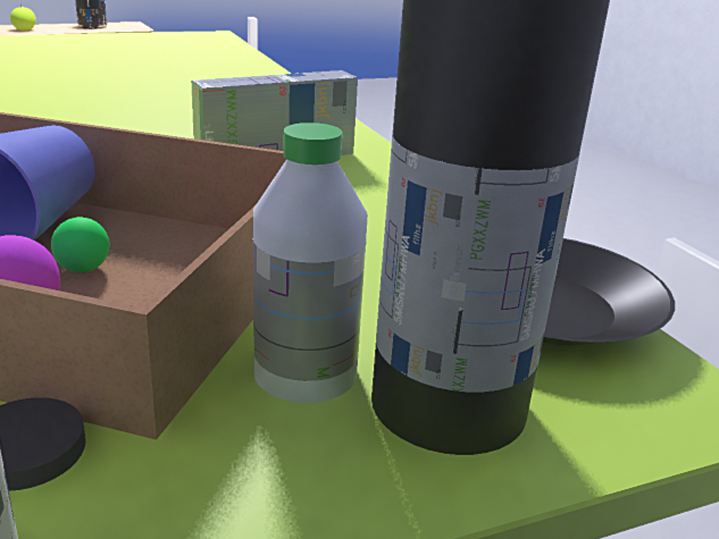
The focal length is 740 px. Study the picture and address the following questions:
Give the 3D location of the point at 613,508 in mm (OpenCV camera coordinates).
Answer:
(126, 118, 371)

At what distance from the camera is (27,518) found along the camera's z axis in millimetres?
328

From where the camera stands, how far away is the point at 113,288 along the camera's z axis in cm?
51.3

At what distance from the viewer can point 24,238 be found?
45.2cm

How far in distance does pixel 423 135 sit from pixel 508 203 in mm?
47

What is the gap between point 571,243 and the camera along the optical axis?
58.2 centimetres

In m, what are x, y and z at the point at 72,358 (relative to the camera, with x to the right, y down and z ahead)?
(-0.146, 0.045, 0.372)

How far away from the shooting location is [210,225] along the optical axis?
0.619 meters

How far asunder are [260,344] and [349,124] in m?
0.439

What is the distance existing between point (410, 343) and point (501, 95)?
130mm

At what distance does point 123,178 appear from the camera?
0.622 meters

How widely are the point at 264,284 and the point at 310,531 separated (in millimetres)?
129

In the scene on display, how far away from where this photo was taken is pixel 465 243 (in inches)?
13.07

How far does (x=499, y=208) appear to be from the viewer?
1.060 ft

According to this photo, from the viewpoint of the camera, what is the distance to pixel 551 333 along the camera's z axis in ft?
1.617

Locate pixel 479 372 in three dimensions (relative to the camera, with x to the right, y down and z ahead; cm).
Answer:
(5.9, 5.0, 36.2)
